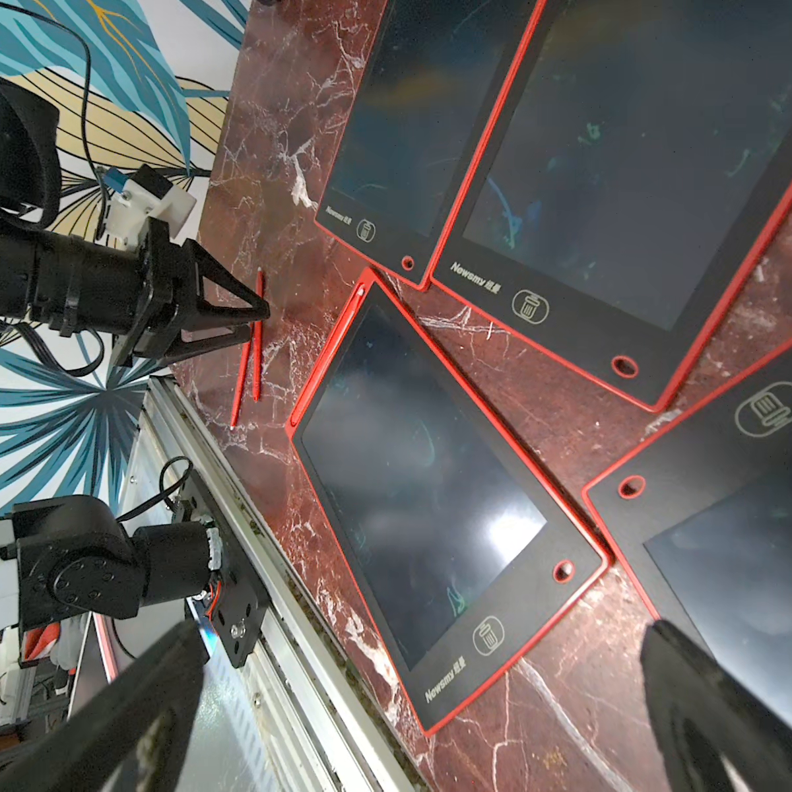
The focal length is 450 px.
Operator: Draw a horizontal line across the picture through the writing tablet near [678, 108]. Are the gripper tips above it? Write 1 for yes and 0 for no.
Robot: 0.
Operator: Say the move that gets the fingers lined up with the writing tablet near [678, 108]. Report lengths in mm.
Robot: The move is 101 millimeters to the right and 102 millimeters up.
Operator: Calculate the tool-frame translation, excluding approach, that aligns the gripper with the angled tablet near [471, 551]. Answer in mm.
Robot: The sideways and vertical offset from the gripper's axis to the angled tablet near [471, 551] is 26 millimeters to the right and 83 millimeters down.
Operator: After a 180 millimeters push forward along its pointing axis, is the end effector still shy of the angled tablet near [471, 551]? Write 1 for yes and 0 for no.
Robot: 0
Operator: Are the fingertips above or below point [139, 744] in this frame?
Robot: The fingertips appear above point [139, 744] in the frame.
